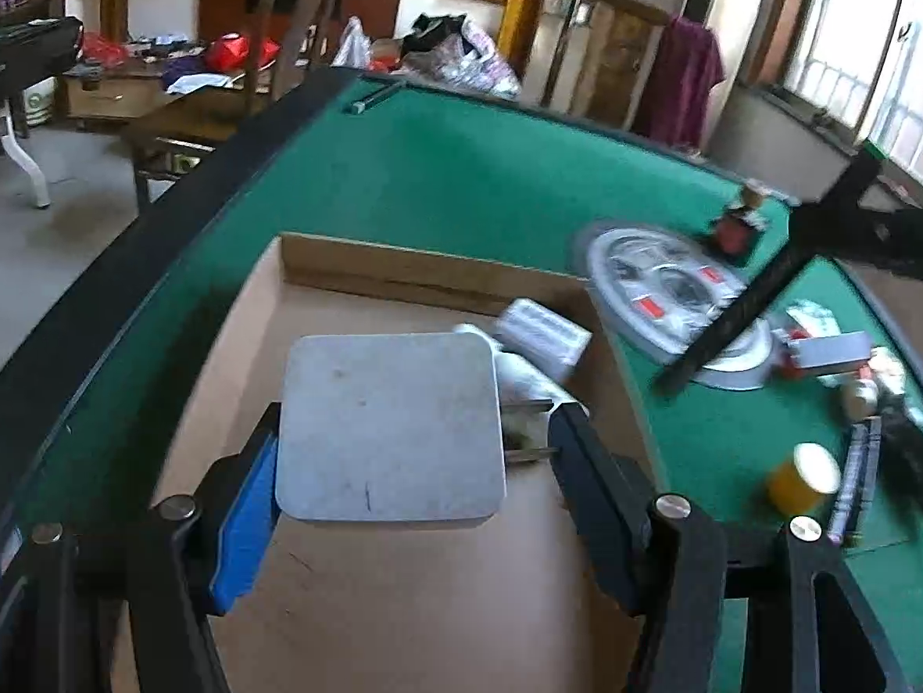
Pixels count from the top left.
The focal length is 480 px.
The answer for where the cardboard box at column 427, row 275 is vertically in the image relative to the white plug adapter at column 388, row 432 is up.
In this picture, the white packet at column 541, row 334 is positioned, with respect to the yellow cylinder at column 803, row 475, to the left.
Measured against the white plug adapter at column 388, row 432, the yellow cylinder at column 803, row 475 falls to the right in the image.
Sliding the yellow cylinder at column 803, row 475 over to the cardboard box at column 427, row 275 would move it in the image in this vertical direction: up.
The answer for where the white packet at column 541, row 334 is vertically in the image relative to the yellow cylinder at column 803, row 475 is up.
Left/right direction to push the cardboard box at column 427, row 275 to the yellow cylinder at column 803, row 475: right.
